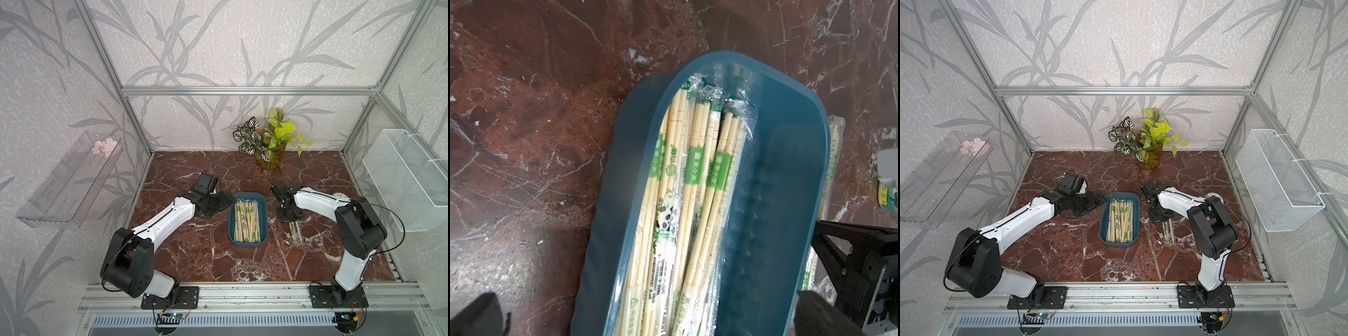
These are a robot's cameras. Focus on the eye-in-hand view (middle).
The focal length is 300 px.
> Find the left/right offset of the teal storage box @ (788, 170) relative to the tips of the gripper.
11.6 cm to the right
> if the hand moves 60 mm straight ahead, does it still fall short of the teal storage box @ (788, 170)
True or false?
true
